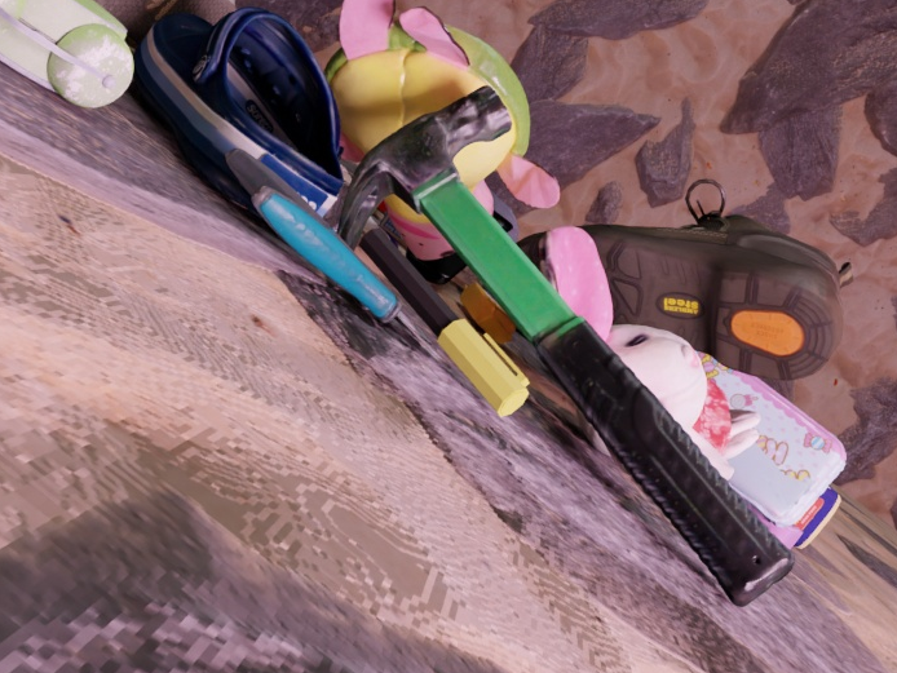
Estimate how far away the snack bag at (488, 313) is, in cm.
85.5
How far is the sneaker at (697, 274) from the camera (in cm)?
80.7
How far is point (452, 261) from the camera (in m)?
0.921
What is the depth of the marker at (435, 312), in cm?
59.0
